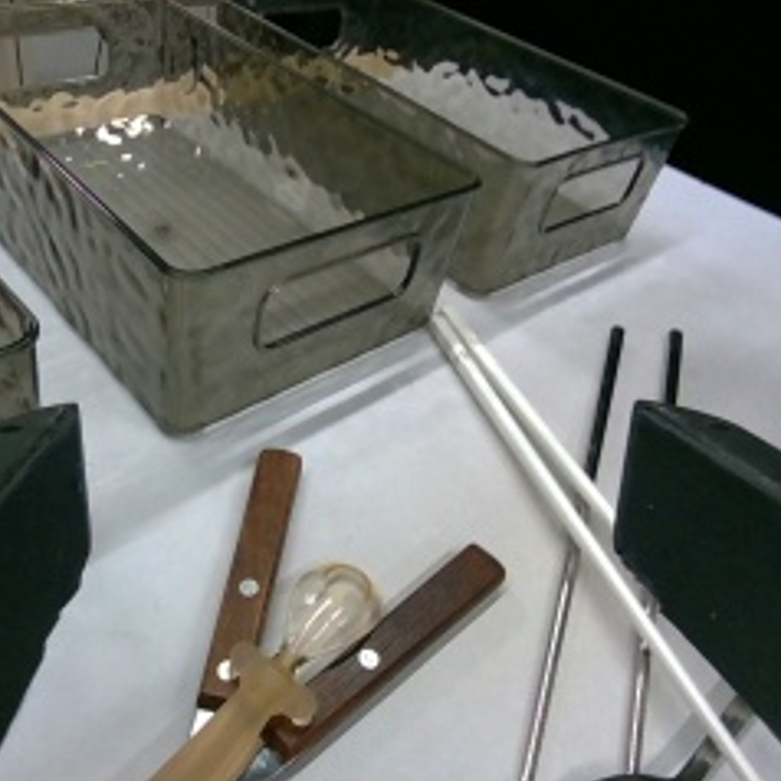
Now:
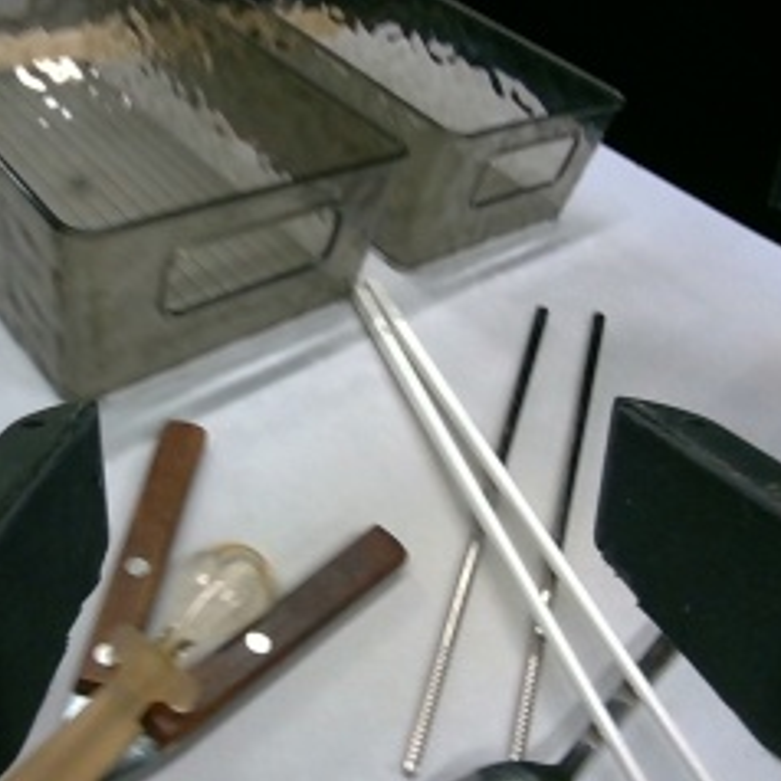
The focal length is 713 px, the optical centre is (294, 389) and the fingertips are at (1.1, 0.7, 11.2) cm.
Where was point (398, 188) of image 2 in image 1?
[471, 218]
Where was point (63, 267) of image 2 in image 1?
[169, 306]
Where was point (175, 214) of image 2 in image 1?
[269, 252]
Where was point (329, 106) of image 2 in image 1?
[399, 144]
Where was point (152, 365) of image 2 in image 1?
[246, 397]
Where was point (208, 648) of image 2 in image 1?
[321, 663]
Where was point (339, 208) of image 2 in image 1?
[417, 240]
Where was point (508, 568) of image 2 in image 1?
[607, 584]
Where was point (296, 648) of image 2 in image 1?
[404, 663]
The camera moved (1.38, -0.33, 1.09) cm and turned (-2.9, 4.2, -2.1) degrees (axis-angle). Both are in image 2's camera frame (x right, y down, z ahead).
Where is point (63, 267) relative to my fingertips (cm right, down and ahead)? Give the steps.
Same point in image 1: (169, 306)
Lens distortion: small
Without the rotation = (169, 306) rotated by (2.9, -4.2, 2.1) degrees = (117, 262)
Shift in x = 117 − 63 = 54 px
Pixels from centre = 117 − 294 = -177 px
Depth = (focal length × move right − pixels from centre × move ahead) / shift = (713 × 1.38 − (-177) × 1.09) / 54 = (983.94 − (-192.93)) / 54 = 1176.87 / 54 = 21.8 cm
Right of the camera = (x − centre x) × depth / focal length = (63 − 294) × 21.8 / 713 = -7.1 cm
Down from the camera = (y − centre y) × depth / focal length = (267 − 389) × 21.8 / 713 = -3.7 cm
From the fingertips = (right, down, depth) − fingertips = (-7.1, -3.7, 21.8) − (1.1, 0.7, 11.2) = (-8.2, -4.4, 10.6) cm
If I closed now, would that point be between the fingertips? no
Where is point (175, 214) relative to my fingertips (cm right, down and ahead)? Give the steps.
Same point in image 1: (269, 252)
Lens distortion: small
Without the rotation = (269, 252) rotated by (2.9, -4.2, 2.1) degrees = (222, 212)
Shift in x = 222 − 175 = 47 px
Pixels from centre = 222 − 294 = -72 px
Depth = (focal length × move right − pixels from centre × move ahead) / shift = (713 × 1.38 − (-72) × 1.09) / 47 = (983.94 − (-78.48)) / 47 = 1062.42 / 47 = 22.6 cm
Right of the camera = (x − centre x) × depth / focal length = (175 − 294) × 22.6 / 713 = -3.8 cm
Down from the camera = (y − centre y) × depth / focal length = (214 − 389) × 22.6 / 713 = -5.5 cm
From the fingertips = (right, down, depth) − fingertips = (-3.8, -5.5, 22.6) − (1.1, 0.7, 11.2) = (-4.9, -6.2, 11.4) cm
If I closed now, would that point be between the fingertips? no
